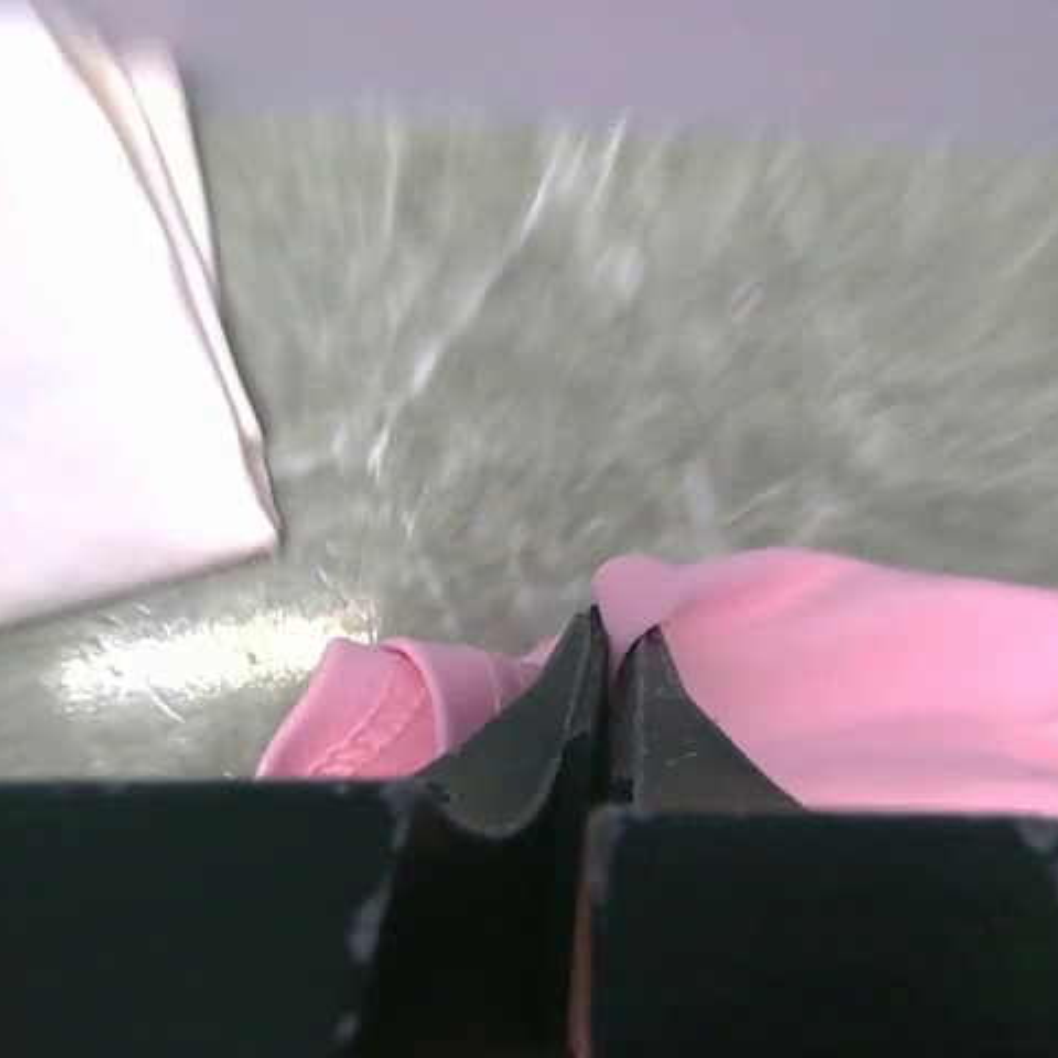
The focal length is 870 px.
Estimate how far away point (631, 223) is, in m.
0.41
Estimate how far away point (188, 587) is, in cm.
33.6
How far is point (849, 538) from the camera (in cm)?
42.4
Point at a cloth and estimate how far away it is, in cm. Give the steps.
Location: (111, 446)
Endpoints: (116, 58), (116, 591)
Size in the image = 591 - 58 = 533 px
Physical size ~ 20.6 cm
Depth = focal length * physical size / size in the image = 870 * 20.6 / 533 = 33.6 cm
